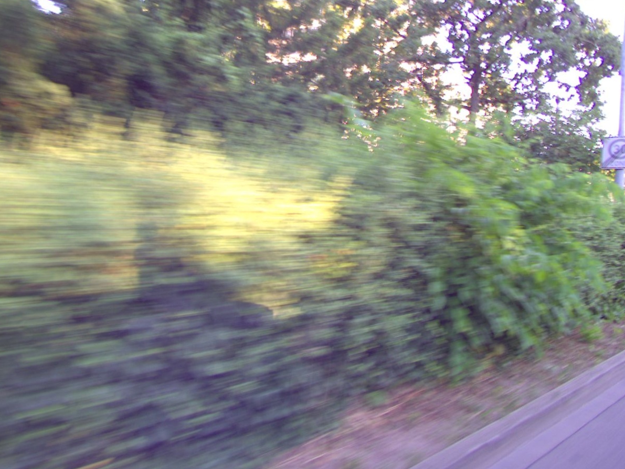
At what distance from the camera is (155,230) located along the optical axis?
2.36 m

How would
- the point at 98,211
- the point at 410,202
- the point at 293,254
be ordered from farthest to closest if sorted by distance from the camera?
the point at 410,202 > the point at 293,254 > the point at 98,211

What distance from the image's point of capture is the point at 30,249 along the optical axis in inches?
72.7

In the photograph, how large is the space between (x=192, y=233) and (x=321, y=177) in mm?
1660

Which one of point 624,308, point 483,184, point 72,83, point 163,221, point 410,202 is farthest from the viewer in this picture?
point 624,308

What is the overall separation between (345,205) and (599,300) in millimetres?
5588

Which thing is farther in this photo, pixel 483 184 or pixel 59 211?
pixel 483 184

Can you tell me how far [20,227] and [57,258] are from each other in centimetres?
19

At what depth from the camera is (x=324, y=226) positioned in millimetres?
3400

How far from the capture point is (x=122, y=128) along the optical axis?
5.46 meters

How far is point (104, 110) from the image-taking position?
5.86 m

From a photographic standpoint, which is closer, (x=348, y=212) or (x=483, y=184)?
(x=348, y=212)

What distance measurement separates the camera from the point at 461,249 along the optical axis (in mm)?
4585

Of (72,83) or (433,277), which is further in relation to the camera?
(72,83)

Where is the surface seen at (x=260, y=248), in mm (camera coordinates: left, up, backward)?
(275, -71, -2685)

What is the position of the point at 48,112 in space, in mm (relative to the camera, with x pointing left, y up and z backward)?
(2752, 1229, -5091)

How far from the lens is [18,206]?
77.4 inches

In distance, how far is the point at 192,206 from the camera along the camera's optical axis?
2.46 meters

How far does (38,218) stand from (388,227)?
251 cm

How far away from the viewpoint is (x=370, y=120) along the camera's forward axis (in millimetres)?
5065

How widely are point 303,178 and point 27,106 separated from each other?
3474 mm

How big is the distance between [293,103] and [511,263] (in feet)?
12.3

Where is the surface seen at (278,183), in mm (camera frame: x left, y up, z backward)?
(220, 316, -3359)
